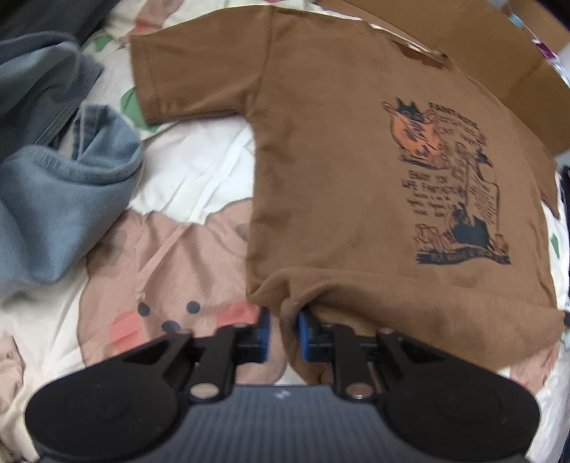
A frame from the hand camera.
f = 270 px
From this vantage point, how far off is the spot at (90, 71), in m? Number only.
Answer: 0.194
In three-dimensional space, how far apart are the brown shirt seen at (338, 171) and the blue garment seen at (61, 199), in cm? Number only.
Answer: 22.9
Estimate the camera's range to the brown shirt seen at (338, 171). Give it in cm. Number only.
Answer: 21.5
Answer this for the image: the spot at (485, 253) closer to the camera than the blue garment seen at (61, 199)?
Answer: Nope.
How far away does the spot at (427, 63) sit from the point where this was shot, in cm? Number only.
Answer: 30.3
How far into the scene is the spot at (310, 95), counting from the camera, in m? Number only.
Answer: 0.227
